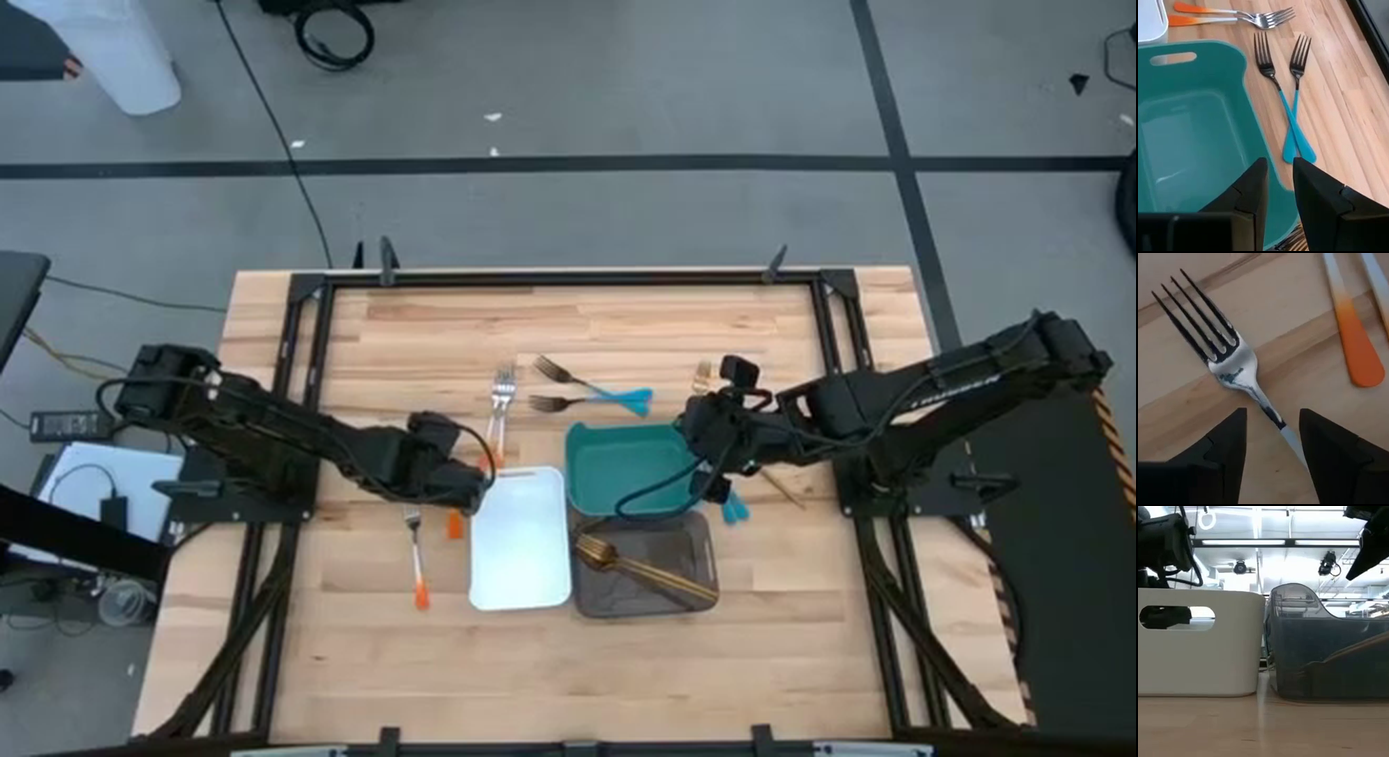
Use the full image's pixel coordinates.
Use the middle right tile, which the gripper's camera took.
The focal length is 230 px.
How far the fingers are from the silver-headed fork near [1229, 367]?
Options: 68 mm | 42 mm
42 mm

